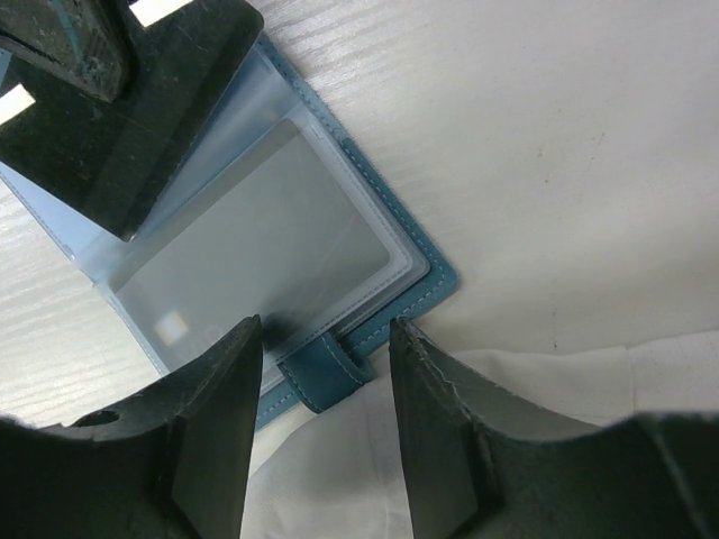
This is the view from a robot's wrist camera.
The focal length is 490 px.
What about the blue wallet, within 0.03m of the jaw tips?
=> Yes.
